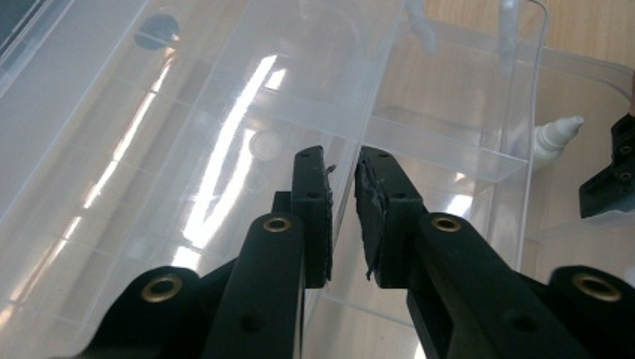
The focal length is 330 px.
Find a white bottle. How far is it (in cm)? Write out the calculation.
Pixel: (554, 133)
Endpoints: (536, 127), (563, 148)
Size in the image = sqrt((563 - 536)^2 + (148 - 127)^2) = 34 px
True size ≈ 2.4 cm
Distance = focal length * true size / size in the image = 330 * 2.4 / 34 = 23.3 cm
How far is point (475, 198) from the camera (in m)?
0.28
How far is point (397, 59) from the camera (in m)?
0.34
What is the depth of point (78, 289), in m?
0.26
